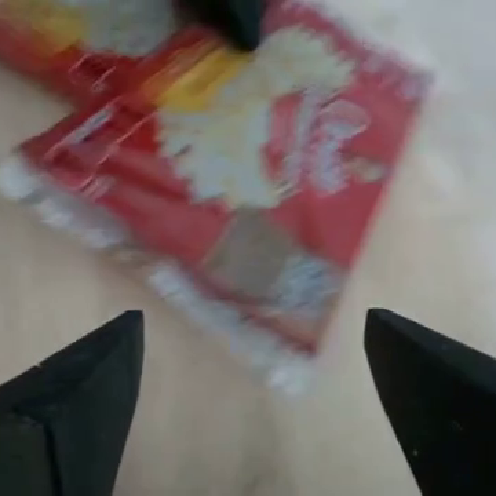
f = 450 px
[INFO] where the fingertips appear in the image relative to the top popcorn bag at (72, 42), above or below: Below.
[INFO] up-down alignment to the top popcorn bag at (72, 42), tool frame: 7.0 centimetres up.
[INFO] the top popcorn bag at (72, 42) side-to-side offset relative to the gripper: 6.2 centimetres left.
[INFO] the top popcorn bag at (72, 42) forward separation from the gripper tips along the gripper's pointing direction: 8.6 centimetres.
